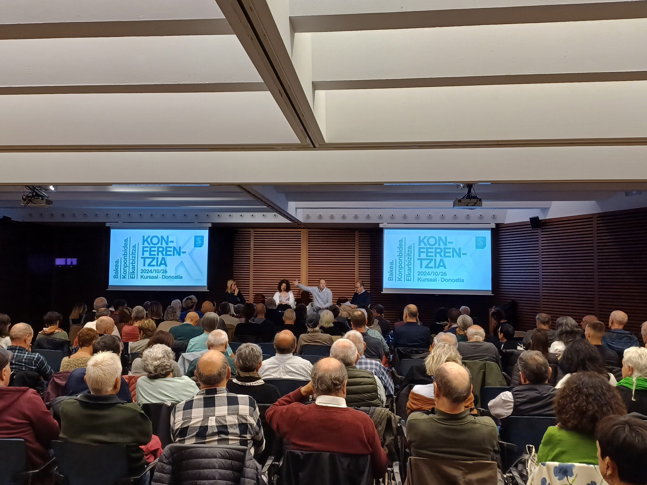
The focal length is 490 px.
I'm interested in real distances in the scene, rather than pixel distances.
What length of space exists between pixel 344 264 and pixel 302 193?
3.55 m

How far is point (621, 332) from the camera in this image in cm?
524

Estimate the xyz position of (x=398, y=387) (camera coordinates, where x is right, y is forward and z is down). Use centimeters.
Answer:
(70, 465, 136)

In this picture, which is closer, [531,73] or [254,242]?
[531,73]

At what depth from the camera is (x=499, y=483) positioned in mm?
2510

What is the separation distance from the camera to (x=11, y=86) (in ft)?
9.86

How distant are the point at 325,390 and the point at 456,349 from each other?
4.69 feet

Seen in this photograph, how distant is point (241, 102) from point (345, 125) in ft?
2.65

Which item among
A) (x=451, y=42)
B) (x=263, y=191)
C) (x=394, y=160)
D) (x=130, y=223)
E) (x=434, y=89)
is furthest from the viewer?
(x=130, y=223)

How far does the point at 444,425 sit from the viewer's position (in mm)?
2457

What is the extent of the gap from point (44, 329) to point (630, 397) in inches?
229

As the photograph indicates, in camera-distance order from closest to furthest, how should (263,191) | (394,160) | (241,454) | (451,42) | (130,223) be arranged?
(241,454), (451,42), (394,160), (263,191), (130,223)

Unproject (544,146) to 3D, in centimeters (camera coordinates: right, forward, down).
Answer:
(182, 410, -79)

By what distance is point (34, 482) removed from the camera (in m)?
2.65

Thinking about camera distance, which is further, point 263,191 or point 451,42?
point 263,191

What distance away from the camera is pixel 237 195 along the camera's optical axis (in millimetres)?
7349

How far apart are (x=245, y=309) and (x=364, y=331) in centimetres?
236

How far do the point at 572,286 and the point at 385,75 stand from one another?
761cm

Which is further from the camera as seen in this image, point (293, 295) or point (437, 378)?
point (293, 295)

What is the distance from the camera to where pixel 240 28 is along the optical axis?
6.55 ft

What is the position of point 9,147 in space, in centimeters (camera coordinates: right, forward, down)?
(-256, 397, -77)

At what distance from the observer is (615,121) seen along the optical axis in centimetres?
355

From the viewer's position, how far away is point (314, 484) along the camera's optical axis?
93.9 inches
